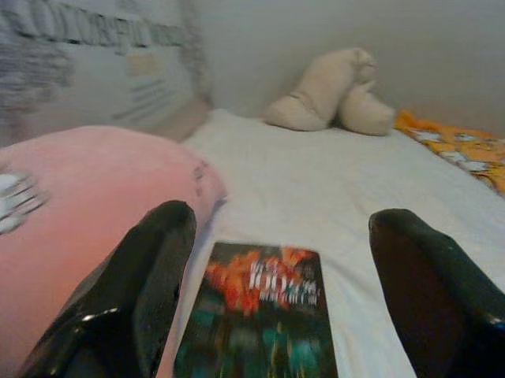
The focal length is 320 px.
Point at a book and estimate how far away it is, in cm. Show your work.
Position in the image: (260, 315)
Edge pixels: (192, 310), (327, 310)
Span in the image = 327 − 192 = 135 px
Real span ≈ 14.7 cm
Distance = focal length × real span ÷ span in the image = 320 × 14.7 ÷ 135 = 34.8 cm
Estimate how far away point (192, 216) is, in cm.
10.6
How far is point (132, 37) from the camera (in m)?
0.702
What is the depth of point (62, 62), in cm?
47.4
